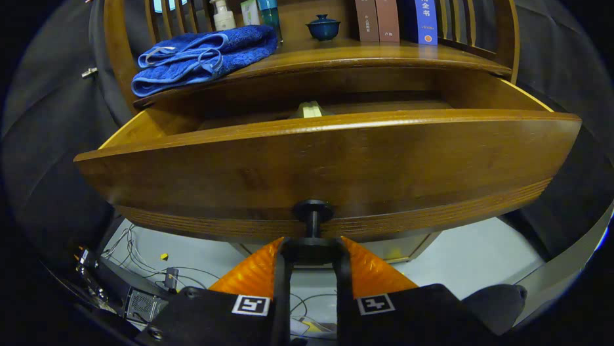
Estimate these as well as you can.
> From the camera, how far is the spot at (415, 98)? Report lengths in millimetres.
around 329 millimetres
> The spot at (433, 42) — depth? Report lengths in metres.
around 0.266 metres
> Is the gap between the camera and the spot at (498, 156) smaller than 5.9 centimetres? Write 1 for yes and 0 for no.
0
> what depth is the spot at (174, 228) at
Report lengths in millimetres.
around 161 millimetres
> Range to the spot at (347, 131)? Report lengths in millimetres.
around 102 millimetres
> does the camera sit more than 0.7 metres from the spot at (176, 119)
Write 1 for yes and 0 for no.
0
